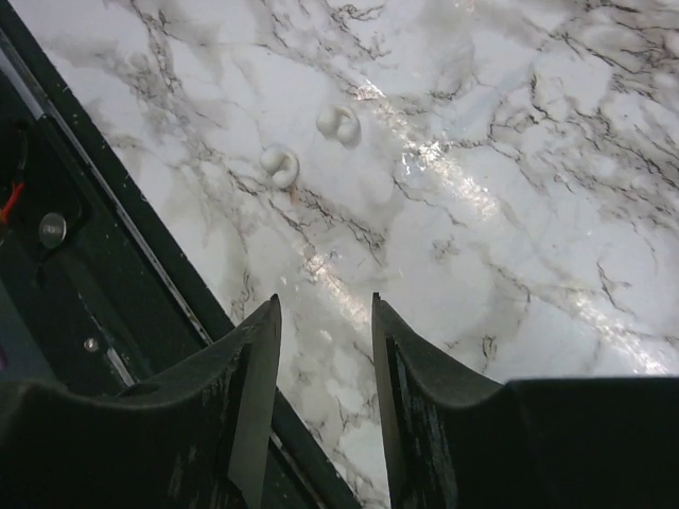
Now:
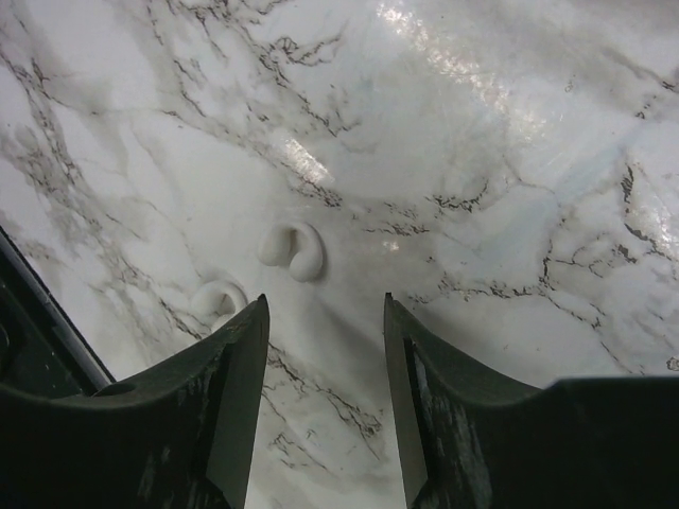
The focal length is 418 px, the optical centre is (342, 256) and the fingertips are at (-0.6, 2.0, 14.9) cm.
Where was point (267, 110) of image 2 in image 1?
[332, 44]
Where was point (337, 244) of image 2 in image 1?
[368, 123]
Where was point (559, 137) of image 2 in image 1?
[500, 59]
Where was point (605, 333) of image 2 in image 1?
[522, 164]
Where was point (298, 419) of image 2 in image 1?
[324, 245]
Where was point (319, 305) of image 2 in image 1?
[351, 161]
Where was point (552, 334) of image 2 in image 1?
[493, 167]
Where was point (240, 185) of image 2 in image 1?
[306, 88]
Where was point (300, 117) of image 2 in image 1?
[353, 48]
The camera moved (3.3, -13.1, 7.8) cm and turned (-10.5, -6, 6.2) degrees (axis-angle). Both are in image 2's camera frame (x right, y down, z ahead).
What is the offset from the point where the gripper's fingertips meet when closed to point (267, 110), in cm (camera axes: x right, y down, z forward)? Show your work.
Match in image 1: (332, 44)
Lens distortion: small
With the camera's turn undone = (332, 44) rotated by (10.5, 6, -6.2) degrees = (347, -63)
Shift in y = -63 - 110 = -173 px
Pixels from centre = -63 - 256 = -319 px
Depth = (focal length · move down - pixels from centre · move ahead) / shift = (418 · (-13.1) - (-319) · 7.8) / (-173) = (-5475.8 - (-2488.2)) / (-173) = -2987.6 / (-173) = 17.3 cm
Right of the camera = (x - centre x) · depth / focal length = (267 - 342) · 17.3 / 418 = -3.1 cm
Down from the camera = (y - centre y) · depth / focal length = (110 - 256) · 17.3 / 418 = -6.0 cm
Offset = (right, down, depth) - fingertips = (-3.1, -6.0, 17.3) - (-0.6, 2.0, 14.9) = (-2.5, -8.0, 2.4) cm
Between the fingers? no
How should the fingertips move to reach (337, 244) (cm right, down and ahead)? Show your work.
Match in image 1: (368, 123)
Lens distortion: small
With the camera's turn undone = (368, 123) rotated by (10.5, 6, -6.2) degrees = (396, 26)
Shift in y = 26 - 244 = -218 px
Pixels from centre = 26 - 256 = -230 px
Depth = (focal length · move down - pixels from centre · move ahead) / shift = (418 · (-13.1) - (-230) · 7.8) / (-218) = (-5475.8 - (-1794)) / (-218) = -3681.8 / (-218) = 16.9 cm
Right of the camera = (x - centre x) · depth / focal length = (337 - 342) · 16.9 / 418 = -0.2 cm
Down from the camera = (y - centre y) · depth / focal length = (244 - 256) · 16.9 / 418 = -0.5 cm
Offset = (right, down, depth) - fingertips = (-0.2, -0.5, 16.9) - (-0.6, 2.0, 14.9) = (0.4, -2.5, 2.0) cm
Between the fingers? no
